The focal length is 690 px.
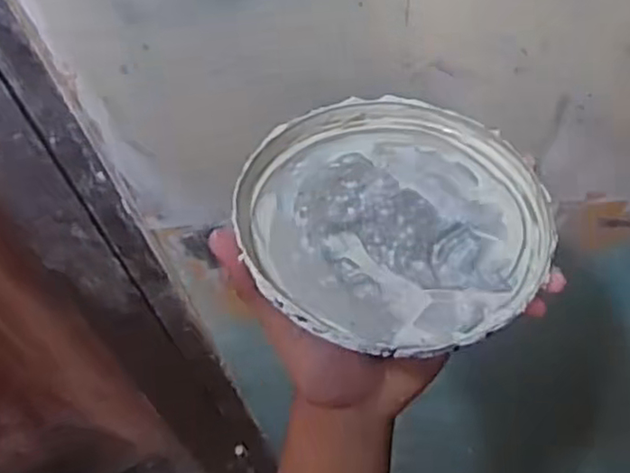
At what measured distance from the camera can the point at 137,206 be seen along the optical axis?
0.585 meters

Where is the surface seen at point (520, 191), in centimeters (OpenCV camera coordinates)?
(10.8, -2.4, 35.1)

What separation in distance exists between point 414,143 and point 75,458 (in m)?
1.542

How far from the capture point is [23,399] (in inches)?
64.23

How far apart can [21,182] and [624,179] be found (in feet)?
1.615

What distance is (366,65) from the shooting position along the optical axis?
0.480 metres

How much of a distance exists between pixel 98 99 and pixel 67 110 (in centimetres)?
2.6

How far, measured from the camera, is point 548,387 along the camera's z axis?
2.917ft

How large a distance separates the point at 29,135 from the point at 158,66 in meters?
0.132

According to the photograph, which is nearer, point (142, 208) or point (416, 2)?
point (416, 2)

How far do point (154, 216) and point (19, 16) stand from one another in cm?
19.6

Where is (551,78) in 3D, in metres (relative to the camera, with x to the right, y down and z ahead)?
(0.172, -0.116, 0.478)

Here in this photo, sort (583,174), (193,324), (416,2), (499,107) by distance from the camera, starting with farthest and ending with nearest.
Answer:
(193,324), (583,174), (499,107), (416,2)

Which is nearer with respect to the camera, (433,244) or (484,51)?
(433,244)

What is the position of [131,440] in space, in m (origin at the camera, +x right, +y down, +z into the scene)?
(-0.411, 0.461, 1.673)

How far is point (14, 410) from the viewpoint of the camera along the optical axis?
163.4 centimetres

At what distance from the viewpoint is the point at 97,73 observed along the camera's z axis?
482 mm

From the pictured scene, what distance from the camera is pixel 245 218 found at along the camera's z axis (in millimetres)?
338

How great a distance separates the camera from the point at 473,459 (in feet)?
3.189

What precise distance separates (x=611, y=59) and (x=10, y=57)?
417 millimetres

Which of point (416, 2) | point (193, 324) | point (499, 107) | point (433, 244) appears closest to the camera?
point (433, 244)

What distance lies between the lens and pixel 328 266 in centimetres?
32.3

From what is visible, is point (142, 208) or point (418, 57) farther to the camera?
point (142, 208)
